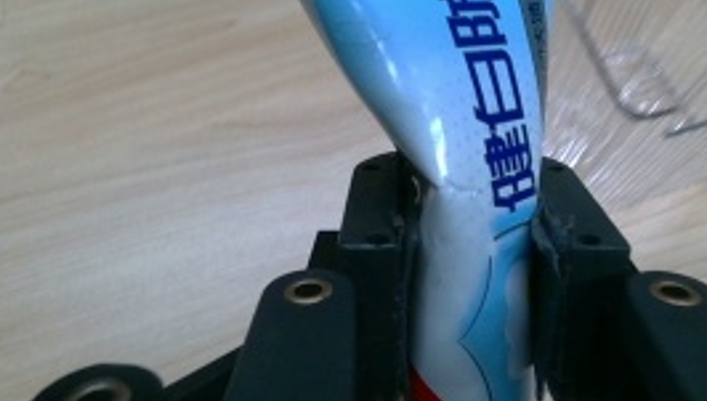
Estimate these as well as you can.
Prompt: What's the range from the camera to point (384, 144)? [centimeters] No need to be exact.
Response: 27 centimeters.

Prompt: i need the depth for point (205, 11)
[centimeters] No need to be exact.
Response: 30 centimeters.

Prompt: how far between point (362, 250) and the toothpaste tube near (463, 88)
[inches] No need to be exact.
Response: 1 inch.

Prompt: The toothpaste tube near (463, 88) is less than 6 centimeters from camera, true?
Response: No.

